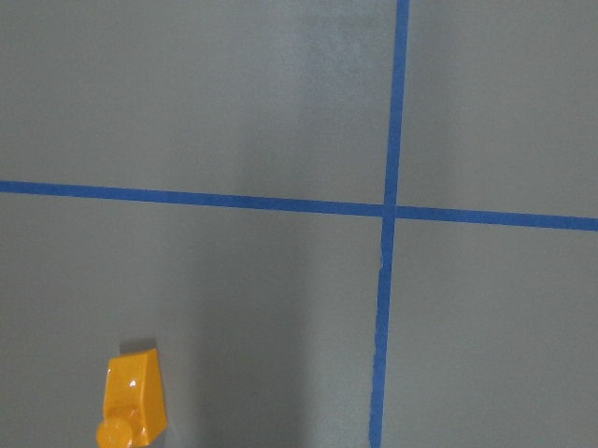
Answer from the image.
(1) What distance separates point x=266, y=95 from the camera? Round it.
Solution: The distance between the lens and point x=266, y=95 is 36 cm.
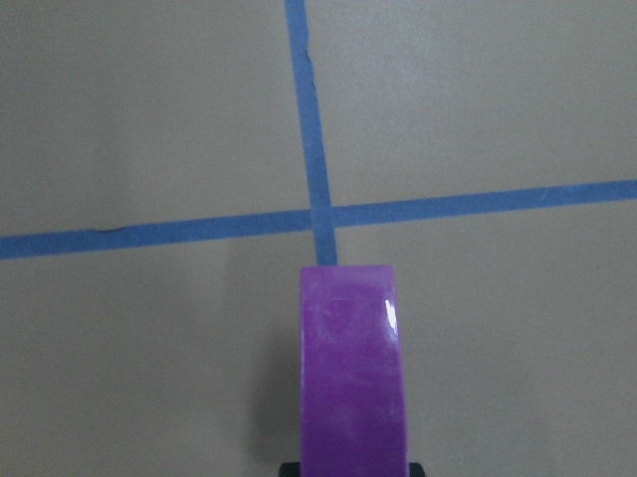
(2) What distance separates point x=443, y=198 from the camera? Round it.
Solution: The distance between the lens and point x=443, y=198 is 22 cm.
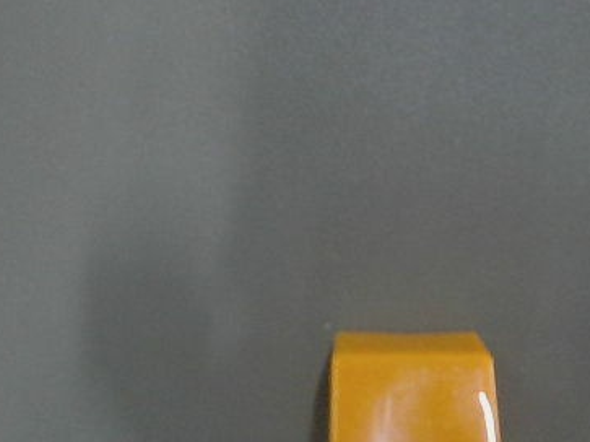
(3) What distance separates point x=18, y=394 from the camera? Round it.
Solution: The distance between the lens and point x=18, y=394 is 17 cm.
